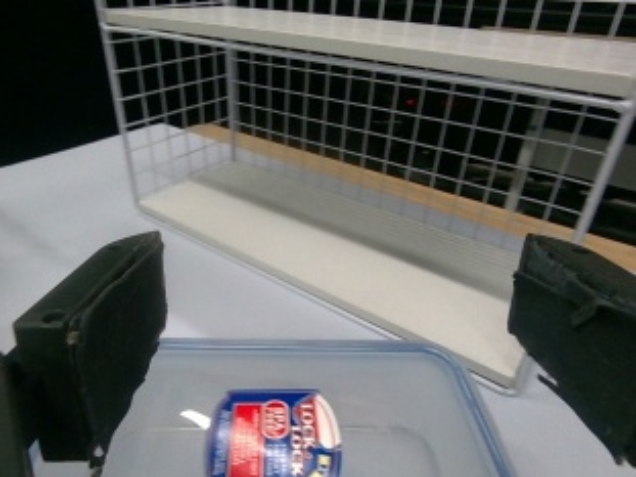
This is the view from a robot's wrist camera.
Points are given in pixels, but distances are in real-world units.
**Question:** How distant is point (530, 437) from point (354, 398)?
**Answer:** About 4.1 in

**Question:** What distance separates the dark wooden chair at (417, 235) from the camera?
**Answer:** I can't answer that: there isn't a dark wooden chair in the photo.

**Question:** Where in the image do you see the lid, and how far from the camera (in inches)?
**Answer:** (311, 422), 7.3 in

